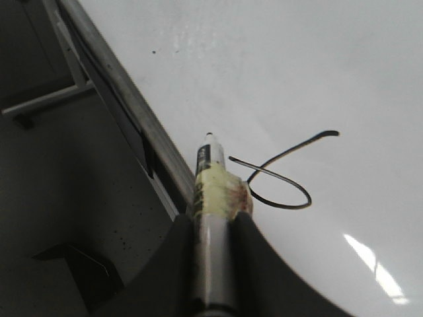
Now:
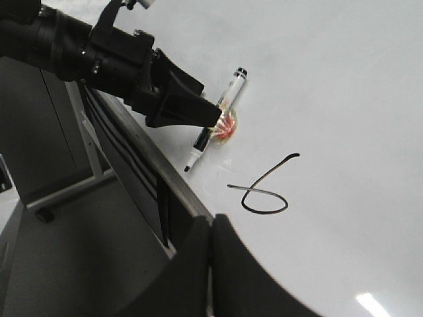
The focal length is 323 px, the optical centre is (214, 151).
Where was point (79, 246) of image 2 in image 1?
[61, 158]
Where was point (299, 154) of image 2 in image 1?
[337, 133]
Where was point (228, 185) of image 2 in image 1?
[230, 157]
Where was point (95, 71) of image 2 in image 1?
moved
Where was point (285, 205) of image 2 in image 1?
[308, 201]
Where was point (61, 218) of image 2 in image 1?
[42, 127]
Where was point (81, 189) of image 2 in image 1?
[62, 98]
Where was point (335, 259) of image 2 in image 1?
[365, 285]
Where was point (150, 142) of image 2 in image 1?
[128, 77]
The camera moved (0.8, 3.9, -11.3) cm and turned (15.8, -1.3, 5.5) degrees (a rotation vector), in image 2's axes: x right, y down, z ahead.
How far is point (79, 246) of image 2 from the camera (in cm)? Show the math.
In image 1: (61, 158)
Lens distortion: small
Without the rotation = (61, 158) rotated by (-15.8, 1.3, -5.5) degrees = (68, 265)
Shift in y = 265 - 246 = 19 px
Pixels from centre = 265 - 151 = 114 px
Depth = (focal length × move down - pixels from centre × move ahead) / shift = (323 × 3.9 - 114 × (-11.3)) / 19 = (1259.7 - (-1288.2)) / 19 = 2547.9 / 19 = 134.1 cm
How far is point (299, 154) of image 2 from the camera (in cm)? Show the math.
In image 1: (337, 133)
Lens distortion: small
Without the rotation = (337, 133) rotated by (-15.8, 1.3, -5.5) degrees = (350, 211)
Shift in y = 211 - 154 = 57 px
Pixels from centre = 211 - 151 = 60 px
Depth = (focal length × move down - pixels from centre × move ahead) / shift = (323 × 3.9 - 60 × (-11.3)) / 57 = (1259.7 - (-678)) / 57 = 1937.7 / 57 = 34.0 cm
